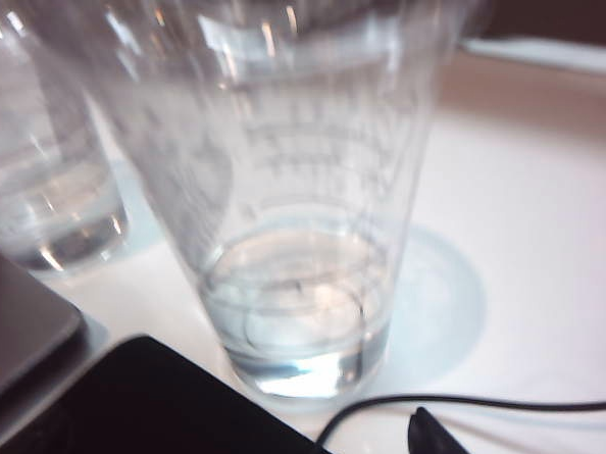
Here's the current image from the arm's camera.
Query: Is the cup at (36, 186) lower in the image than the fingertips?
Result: no
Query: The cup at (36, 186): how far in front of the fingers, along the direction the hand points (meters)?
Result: 0.131
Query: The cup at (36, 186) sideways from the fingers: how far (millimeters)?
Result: left: 108
